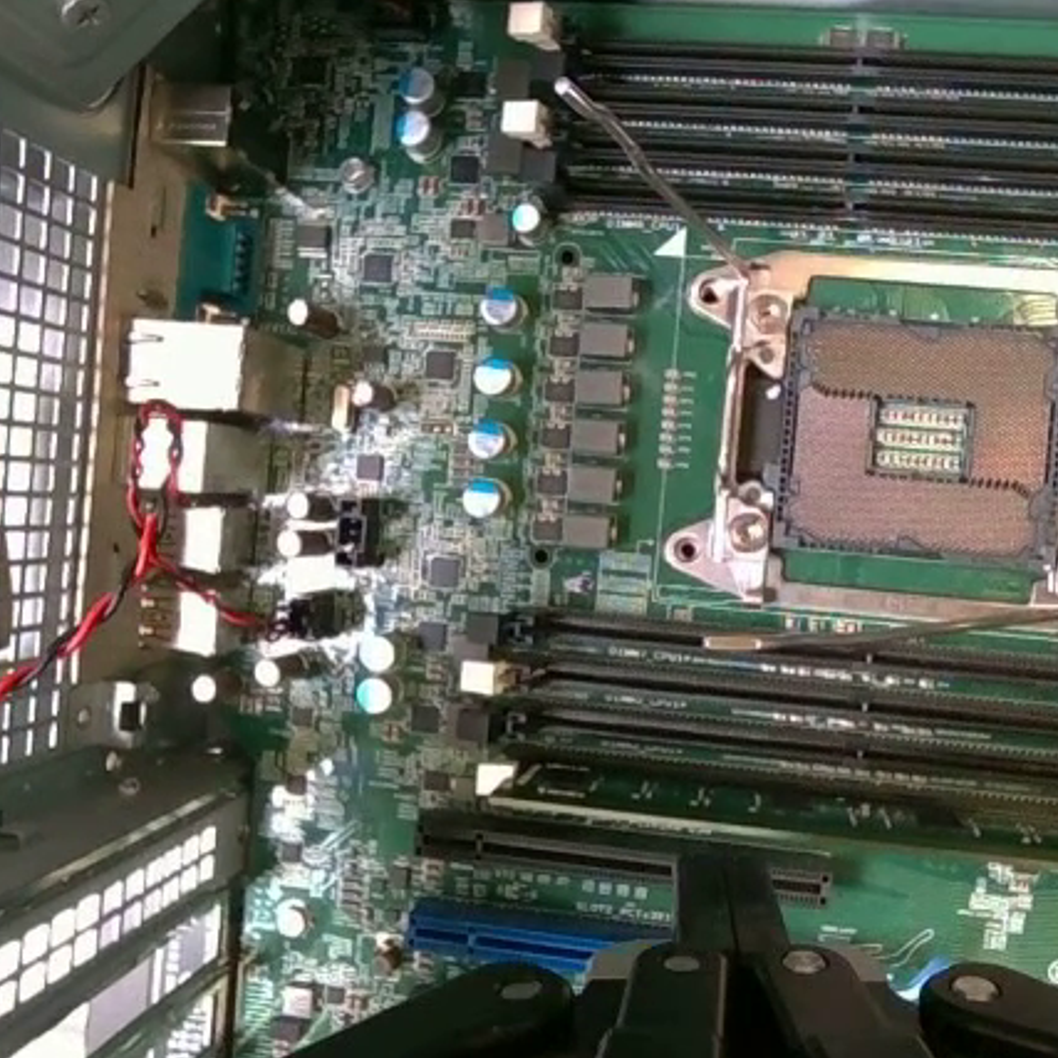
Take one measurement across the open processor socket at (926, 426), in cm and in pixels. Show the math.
True size ~ 7.6 cm
Endpoints: (913, 614), (939, 263)
Size in pixels = sqrt((939 - 913)**2 + (614 - 263)**2) = 352 px
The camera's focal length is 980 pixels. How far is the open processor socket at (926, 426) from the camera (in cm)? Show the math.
Depth = focal length * true size / size in pixels = 980 * 7.6 / 352 = 21.2 cm
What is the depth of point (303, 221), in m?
0.224
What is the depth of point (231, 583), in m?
0.219
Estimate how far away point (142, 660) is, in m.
0.211
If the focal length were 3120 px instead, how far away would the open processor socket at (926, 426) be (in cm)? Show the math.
Depth = focal length * true size / size in pixels = 3120 * 7.6 / 352 = 67.4 cm
